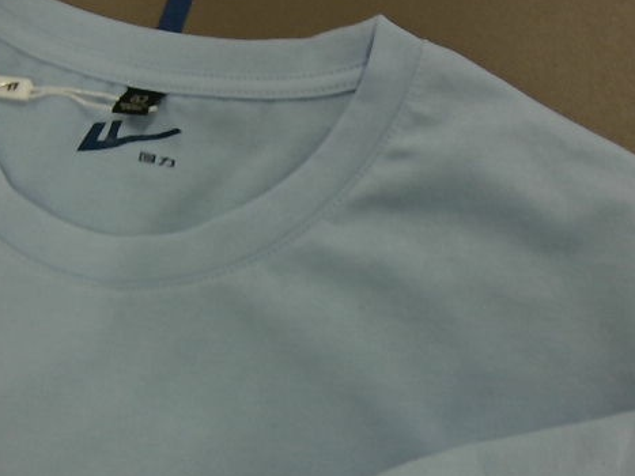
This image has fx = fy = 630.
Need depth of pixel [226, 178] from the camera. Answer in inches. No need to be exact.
Close to 9 inches.
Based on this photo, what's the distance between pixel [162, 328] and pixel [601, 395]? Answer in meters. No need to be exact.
0.14 meters
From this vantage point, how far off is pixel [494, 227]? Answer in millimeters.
I'd estimate 214 millimeters.
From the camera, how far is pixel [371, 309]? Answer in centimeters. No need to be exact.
Somewhere near 21 centimeters.
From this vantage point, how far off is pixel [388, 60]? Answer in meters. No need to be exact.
About 0.23 meters.
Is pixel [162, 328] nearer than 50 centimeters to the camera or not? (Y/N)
Y.
